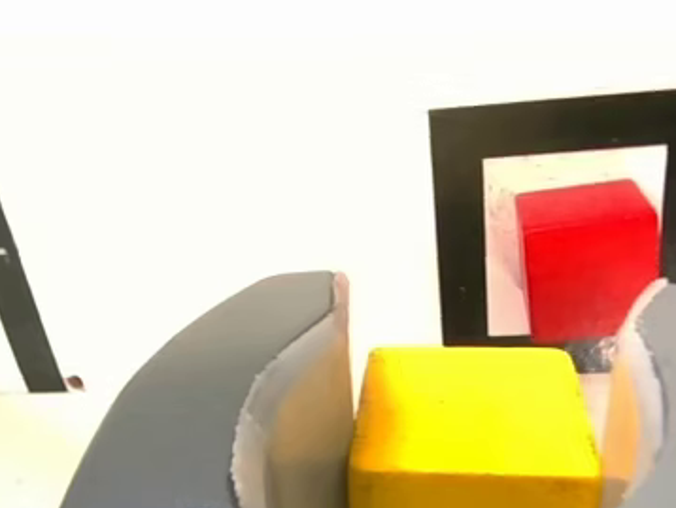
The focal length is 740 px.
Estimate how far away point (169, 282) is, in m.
0.299
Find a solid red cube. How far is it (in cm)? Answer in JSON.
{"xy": [590, 238], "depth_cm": 22.7}
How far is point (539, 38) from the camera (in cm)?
23.8
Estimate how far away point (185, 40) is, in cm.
25.3
